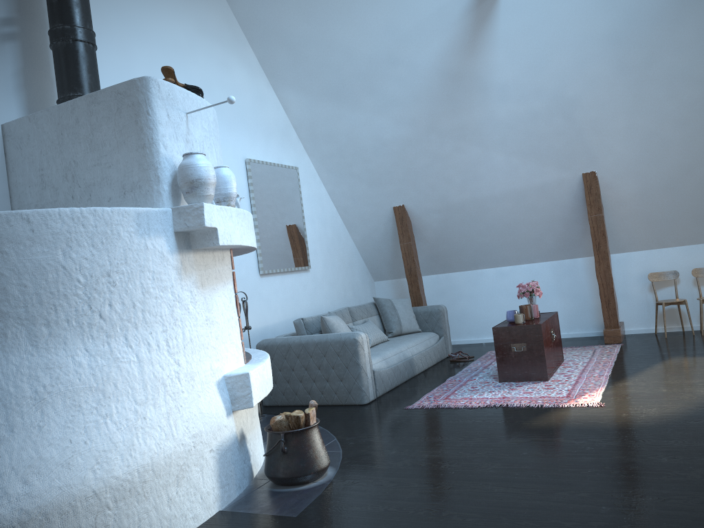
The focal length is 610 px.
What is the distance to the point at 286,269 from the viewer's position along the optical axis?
21.6ft

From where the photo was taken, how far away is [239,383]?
3.42 metres

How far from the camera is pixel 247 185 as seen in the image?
6195 millimetres

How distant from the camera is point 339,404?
17.2 ft

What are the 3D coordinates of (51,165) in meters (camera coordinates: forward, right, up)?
(3.55, -1.75, 0.57)

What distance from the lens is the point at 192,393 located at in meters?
3.12

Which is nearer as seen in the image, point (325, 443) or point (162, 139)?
point (162, 139)

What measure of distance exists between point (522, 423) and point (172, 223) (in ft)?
8.44

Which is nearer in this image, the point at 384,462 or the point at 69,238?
the point at 69,238

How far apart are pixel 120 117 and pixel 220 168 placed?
0.59 m

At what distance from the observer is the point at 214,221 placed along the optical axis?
3257 mm

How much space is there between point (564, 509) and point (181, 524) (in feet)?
5.73

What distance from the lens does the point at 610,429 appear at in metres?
3.67

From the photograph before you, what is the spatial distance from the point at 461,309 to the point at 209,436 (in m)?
5.35

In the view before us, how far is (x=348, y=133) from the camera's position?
22.9ft

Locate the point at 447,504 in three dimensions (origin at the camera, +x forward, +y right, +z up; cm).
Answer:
(286, 45, -113)

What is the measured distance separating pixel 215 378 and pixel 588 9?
4.53m

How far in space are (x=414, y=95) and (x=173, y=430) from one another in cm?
461

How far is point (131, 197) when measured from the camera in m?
3.28

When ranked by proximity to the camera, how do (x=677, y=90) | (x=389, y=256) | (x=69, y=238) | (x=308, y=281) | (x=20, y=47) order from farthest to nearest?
(x=389, y=256), (x=308, y=281), (x=677, y=90), (x=20, y=47), (x=69, y=238)

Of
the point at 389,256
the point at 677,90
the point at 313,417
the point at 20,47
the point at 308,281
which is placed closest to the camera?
the point at 313,417

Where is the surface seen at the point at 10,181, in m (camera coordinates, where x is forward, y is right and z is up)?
(3.72, -2.08, 0.51)

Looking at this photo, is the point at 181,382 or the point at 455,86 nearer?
the point at 181,382
